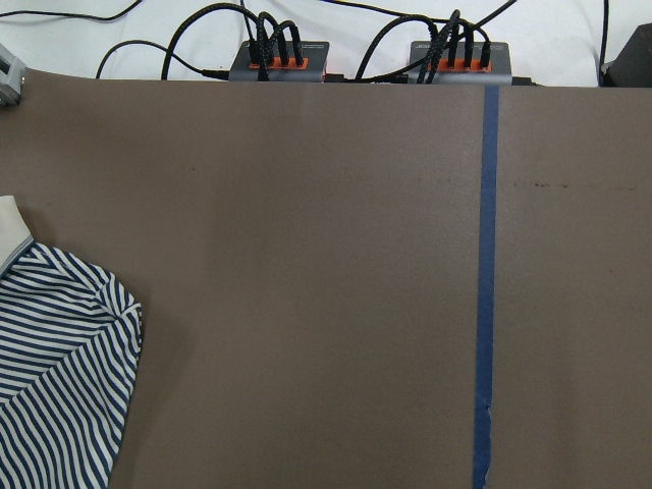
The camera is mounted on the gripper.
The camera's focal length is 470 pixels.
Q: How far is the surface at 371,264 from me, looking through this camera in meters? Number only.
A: 0.318
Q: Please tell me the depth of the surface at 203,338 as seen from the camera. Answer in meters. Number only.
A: 0.317
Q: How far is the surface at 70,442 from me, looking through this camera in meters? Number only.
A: 0.304
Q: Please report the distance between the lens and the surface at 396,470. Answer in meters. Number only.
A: 0.278
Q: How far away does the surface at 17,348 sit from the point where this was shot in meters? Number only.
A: 0.327
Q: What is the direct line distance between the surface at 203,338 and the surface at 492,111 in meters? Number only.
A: 0.259
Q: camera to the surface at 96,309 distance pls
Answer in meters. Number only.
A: 0.323
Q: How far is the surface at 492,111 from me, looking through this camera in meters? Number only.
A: 0.340
